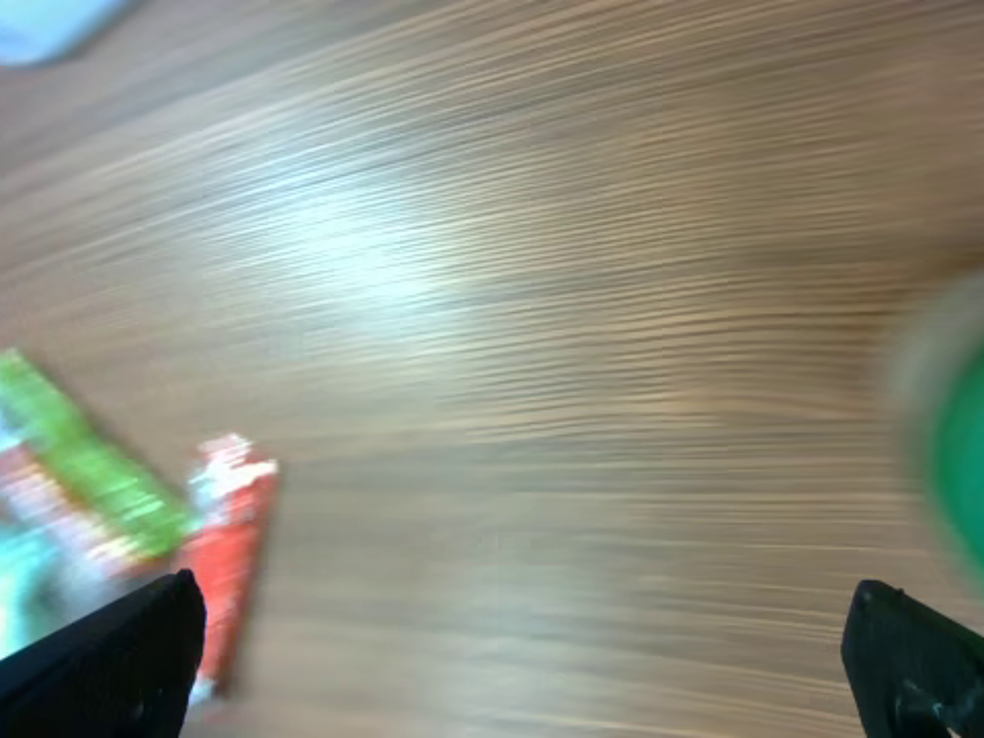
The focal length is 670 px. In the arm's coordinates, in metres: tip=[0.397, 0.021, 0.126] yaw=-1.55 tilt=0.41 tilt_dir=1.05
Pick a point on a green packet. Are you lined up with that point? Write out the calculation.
Green packet: at (101, 474)
Spot straight below the gripper: (670, 387)
Gap right in the image ≈ -0.274 m
Gap up in the image ≈ -0.068 m
Image right, in the arm's axes = (cos(yaw), sin(yaw)) = (cos(-1.55), sin(-1.55)) = (0.021, -1.000)
Image up, in the arm's axes = (-sin(yaw), cos(yaw)) = (1.000, 0.021)
Move = gap right × image right + gap up × image up = -0.274 × (0.021, -1.000) + (-0.068) × (1.000, 0.021) = (-0.074, 0.273) m
Goal = tip + move = (0.397, 0.021) + (-0.074, 0.273) = (0.323, 0.294) m
Distance to move = √((-0.074)² + 0.273²) = 0.283 m
Lined up (within 0.02 m)? 0.283 ≥ 0.02, so no
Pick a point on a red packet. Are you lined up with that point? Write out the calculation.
Red packet: at (232, 484)
Spot straight below the gripper: (670, 387)
Gap right in the image ≈ -0.198 m
Gap up in the image ≈ -0.066 m
Image right, in the arm's axes = (cos(yaw), sin(yaw)) = (cos(-1.55), sin(-1.55)) = (0.021, -1.000)
Image up, in the arm's axes = (-sin(yaw), cos(yaw)) = (1.000, 0.021)
Move = gap right × image right + gap up × image up = -0.198 × (0.021, -1.000) + (-0.066) × (1.000, 0.021) = (-0.070, 0.197) m
Goal = tip + move = (0.397, 0.021) + (-0.070, 0.197) = (0.327, 0.218) m
Distance to move = √((-0.070)² + 0.197²) = 0.209 m
Lined up (within 0.02 m)? 0.209 ≥ 0.02, so no
